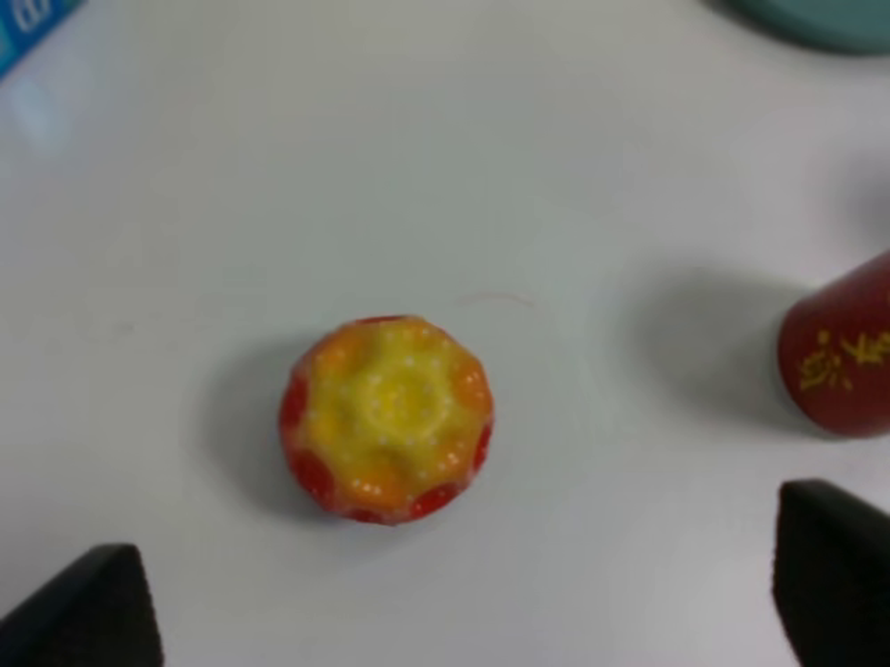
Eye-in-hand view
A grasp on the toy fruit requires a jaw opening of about 6.7 centimeters.
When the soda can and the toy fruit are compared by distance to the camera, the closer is the toy fruit.
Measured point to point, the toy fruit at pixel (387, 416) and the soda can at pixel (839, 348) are 17.0 centimeters apart.
